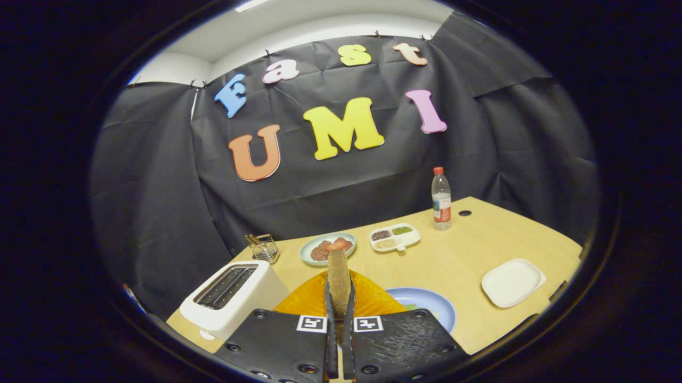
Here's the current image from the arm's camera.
How far away from the viewer does the toaster @ (232, 303) sit? I need it in metres. Answer: 0.132 meters
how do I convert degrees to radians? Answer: Multiply the degrees by pi and divide by 180.
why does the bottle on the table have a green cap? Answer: It doesn't, the bottle's cap is red.
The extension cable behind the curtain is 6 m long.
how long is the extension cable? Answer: 6 m
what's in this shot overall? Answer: A fisheye view of a gripper holding a brownish item over a wooden table with a toaster, plates of food and a bottle, in front of a dark curtain with letters on it.
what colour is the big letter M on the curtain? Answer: Yellow
